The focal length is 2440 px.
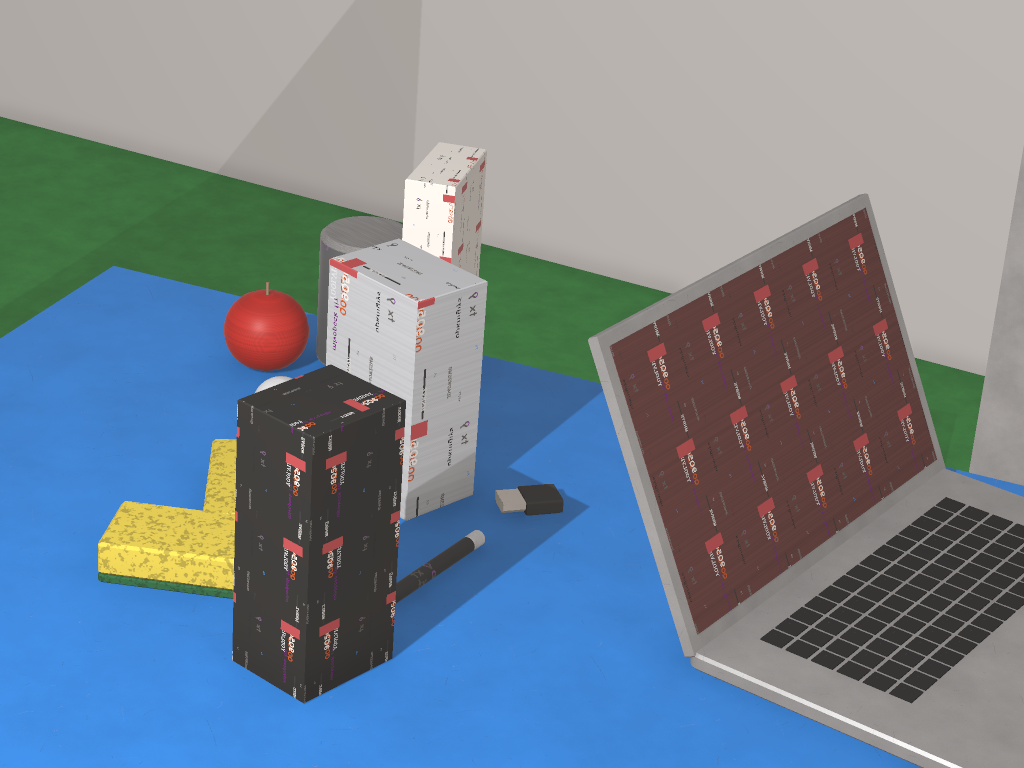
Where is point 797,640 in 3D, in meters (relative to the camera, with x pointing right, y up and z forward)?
(0.186, -0.167, 1.587)

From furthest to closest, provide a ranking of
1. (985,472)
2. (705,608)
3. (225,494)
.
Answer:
(985,472)
(225,494)
(705,608)

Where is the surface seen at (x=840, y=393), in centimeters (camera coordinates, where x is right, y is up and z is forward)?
(23.3, -0.7, 173.0)

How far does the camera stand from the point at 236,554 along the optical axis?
150.8cm

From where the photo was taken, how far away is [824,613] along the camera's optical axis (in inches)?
63.81

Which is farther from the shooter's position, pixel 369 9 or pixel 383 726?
pixel 369 9

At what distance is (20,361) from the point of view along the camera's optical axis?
1.910 meters

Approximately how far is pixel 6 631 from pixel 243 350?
402mm

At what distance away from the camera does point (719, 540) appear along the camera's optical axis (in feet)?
5.250

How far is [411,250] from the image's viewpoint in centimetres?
172.8

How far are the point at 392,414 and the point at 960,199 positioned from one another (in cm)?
273.8

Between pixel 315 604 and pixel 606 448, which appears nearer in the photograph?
pixel 315 604

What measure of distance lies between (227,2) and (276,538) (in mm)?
3263

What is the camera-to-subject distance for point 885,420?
1771mm

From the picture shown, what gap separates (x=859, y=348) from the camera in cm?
175.6

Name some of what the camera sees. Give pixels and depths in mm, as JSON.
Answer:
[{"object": "box", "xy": [415, 356], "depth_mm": 1665}, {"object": "marker", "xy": [438, 564], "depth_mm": 1650}]

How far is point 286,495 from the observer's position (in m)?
1.457

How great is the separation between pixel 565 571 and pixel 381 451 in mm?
244
